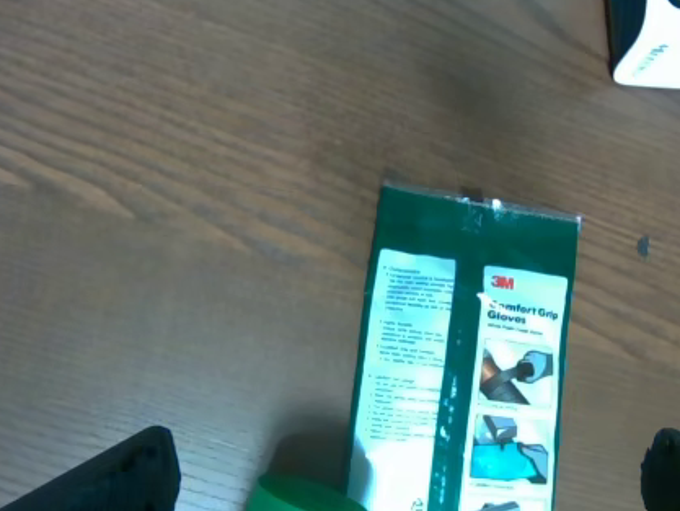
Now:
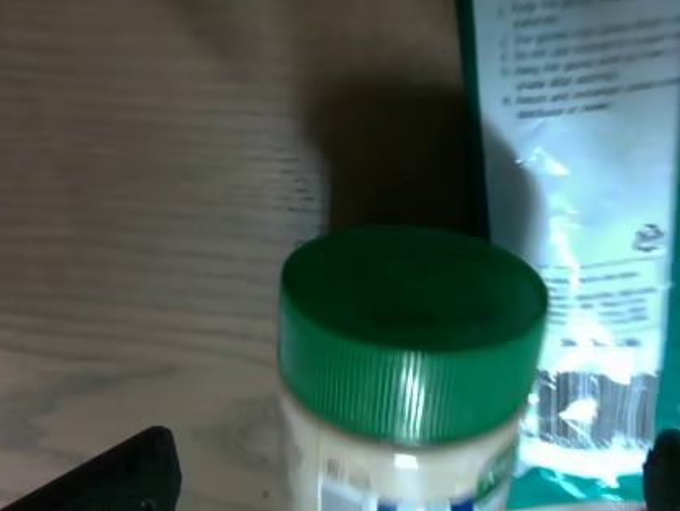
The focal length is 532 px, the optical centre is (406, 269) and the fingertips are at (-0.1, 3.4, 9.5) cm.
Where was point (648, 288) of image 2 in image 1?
out of view
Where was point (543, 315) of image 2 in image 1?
out of view
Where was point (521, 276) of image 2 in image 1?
[359, 508]
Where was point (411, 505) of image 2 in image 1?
out of view
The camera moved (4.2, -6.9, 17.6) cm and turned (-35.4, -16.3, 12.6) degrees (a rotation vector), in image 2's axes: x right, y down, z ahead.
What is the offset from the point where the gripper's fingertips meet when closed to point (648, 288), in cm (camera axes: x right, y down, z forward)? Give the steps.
Match in image 1: out of view, so can't triangulate
Depth: about 15.2 cm
Right of the camera = (x - centre x) * depth / focal length = (648 - 406) * 15.2 / 532 = 6.9 cm
Down from the camera = (y - centre y) * depth / focal length = (288 - 269) * 15.2 / 532 = 0.5 cm
From the fingertips = (right, down, depth) - fingertips = (6.9, 0.5, 15.2) - (-0.1, 3.4, 9.5) = (7.0, -2.9, 5.7) cm
Between the fingers? no
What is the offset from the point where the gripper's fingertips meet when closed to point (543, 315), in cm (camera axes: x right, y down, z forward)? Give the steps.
Match in image 1: out of view, so can't triangulate
Depth: about 12.1 cm
Right of the camera = (x - centre x) * depth / focal length = (543 - 406) * 12.1 / 532 = 3.1 cm
Down from the camera = (y - centre y) * depth / focal length = (315 - 269) * 12.1 / 532 = 1.0 cm
From the fingertips = (right, down, depth) - fingertips = (3.1, 1.0, 12.1) - (-0.1, 3.4, 9.5) = (3.2, -2.4, 2.6) cm
Between the fingers? no
